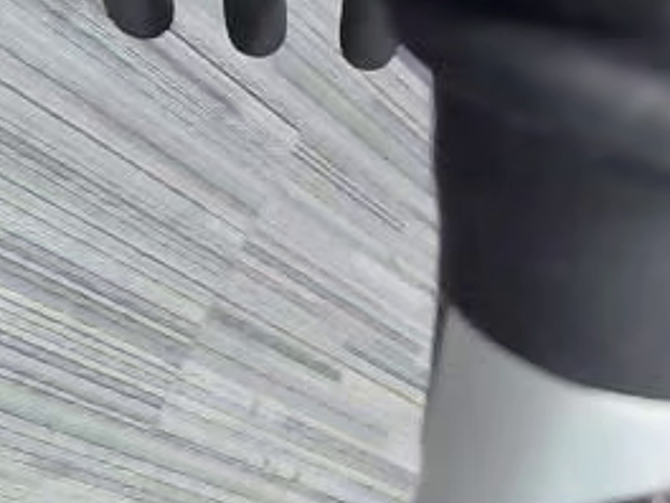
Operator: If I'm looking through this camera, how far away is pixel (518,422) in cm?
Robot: 7.1 cm.
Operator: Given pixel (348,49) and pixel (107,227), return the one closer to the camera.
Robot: Pixel (348,49).
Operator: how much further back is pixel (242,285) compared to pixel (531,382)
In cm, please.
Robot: 64.1 cm.
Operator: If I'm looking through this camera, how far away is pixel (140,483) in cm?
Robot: 67.4 cm.
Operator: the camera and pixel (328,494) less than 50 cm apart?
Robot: Nope.
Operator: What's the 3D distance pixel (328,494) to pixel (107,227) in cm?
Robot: 36.9 cm.
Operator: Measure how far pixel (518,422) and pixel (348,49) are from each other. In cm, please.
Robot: 12.4 cm.
